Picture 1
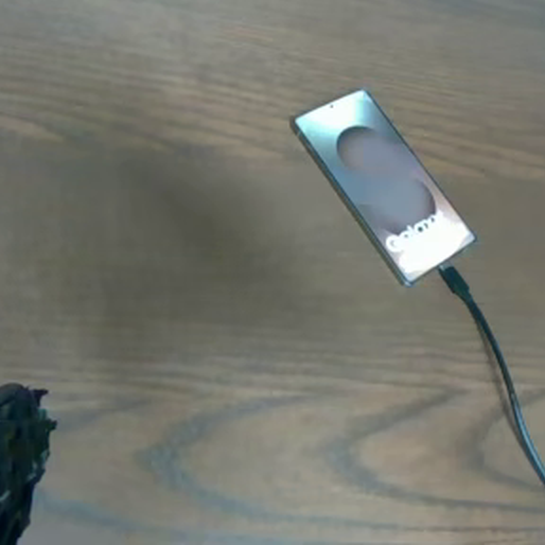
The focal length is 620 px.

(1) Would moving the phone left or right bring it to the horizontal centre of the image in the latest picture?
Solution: left
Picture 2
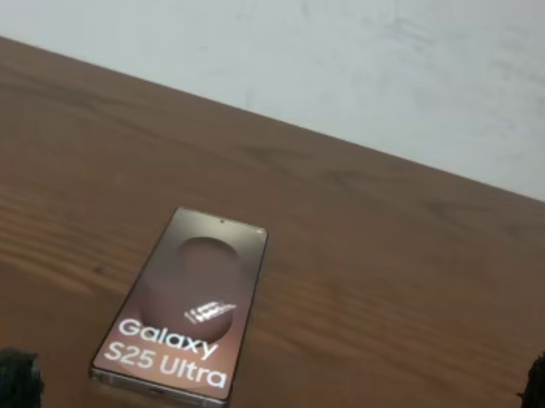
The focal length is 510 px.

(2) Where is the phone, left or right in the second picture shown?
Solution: left
